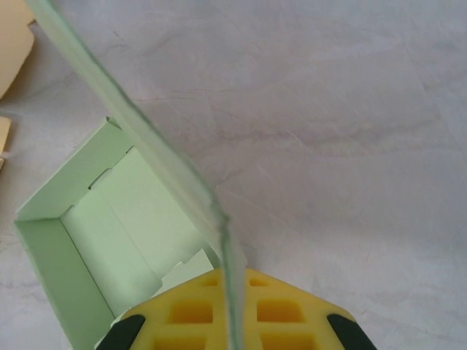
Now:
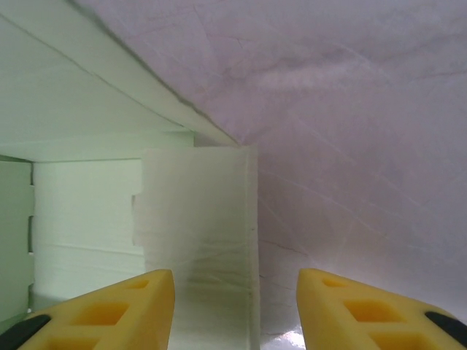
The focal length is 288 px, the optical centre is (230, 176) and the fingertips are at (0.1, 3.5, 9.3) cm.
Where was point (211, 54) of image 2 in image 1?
[213, 120]
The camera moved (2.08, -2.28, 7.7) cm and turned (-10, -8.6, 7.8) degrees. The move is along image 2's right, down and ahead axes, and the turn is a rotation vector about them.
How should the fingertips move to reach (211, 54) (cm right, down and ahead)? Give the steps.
In image 1: (213, 120)
Lens distortion: small
With the camera's turn undone = (213, 120) rotated by (10, 8.6, -7.8) degrees = (245, 65)
Disparity in x = 245 − 211 = 34 px
Pixels from centre = 245 − 230 = 15 px
Depth = (focal length × move right − pixels from centre × move ahead) ÷ disparity = (288 × 2.08 − 15 × 7.7) ÷ 34 = (599.04 − 115.5) ÷ 34 = 483.54 ÷ 34 = 14.2 cm
Right of the camera = (x − centre x) × depth ÷ focal length = (211 − 230) × 14.2 ÷ 288 = -0.9 cm
Down from the camera = (y − centre y) × depth ÷ focal length = (54 − 176) × 14.2 ÷ 288 = -6.0 cm
From the fingertips = (right, down, depth) − fingertips = (-0.9, -6.0, 14.2) − (0.1, 3.5, 9.3) = (-1.0, -9.5, 4.9) cm
Would the fingertips close on that exact spot? no
